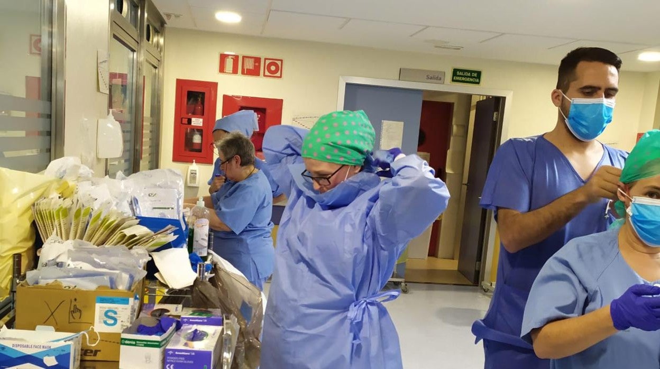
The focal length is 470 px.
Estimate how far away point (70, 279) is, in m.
1.115
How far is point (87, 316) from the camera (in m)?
1.094
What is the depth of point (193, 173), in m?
4.305
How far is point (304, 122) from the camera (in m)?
4.434
